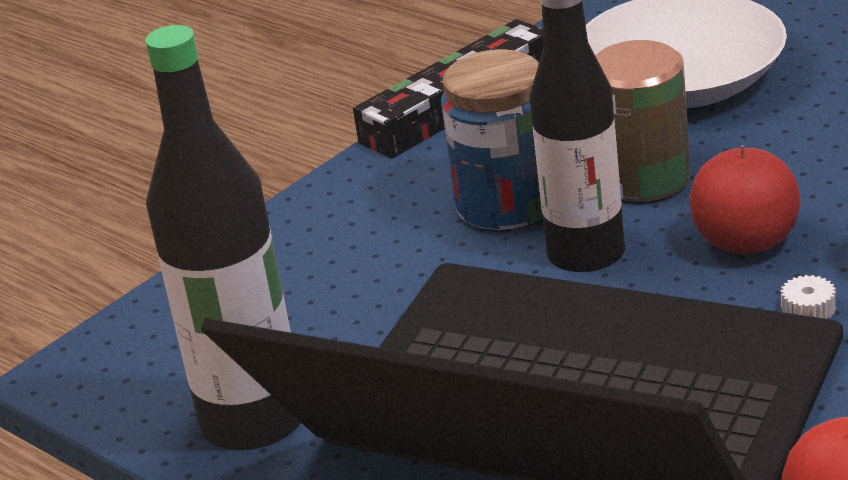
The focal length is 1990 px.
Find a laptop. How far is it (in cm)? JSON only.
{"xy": [552, 417], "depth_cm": 115.3}
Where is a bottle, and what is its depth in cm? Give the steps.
Pixel: (212, 250)
Edge pixels: (157, 250), (268, 224)
Size in pixels = √((268 − 157)² + (250 − 224)²) = 114 px
Physical size ≈ 7.4 cm
Depth = focal length × physical size / size in pixels = 1990 × 7.4 / 114 = 129.2 cm
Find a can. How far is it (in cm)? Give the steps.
Pixel: (648, 118)
Edge pixels: (636, 40), (664, 198)
Size in pixels = √((664 − 636)² + (198 − 40)²) = 160 px
Physical size ≈ 12.6 cm
Depth = focal length × physical size / size in pixels = 1990 × 12.6 / 160 = 156.7 cm
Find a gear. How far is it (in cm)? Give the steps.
Pixel: (809, 297)
Edge pixels: (781, 291), (835, 299)
Size in pixels = √((835 − 781)² + (299 − 291)²) = 55 px
Physical size ≈ 3.8 cm
Depth = focal length × physical size / size in pixels = 1990 × 3.8 / 55 = 137.5 cm
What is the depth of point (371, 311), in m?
1.488
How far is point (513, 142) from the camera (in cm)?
150.7
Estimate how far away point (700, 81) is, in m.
1.708
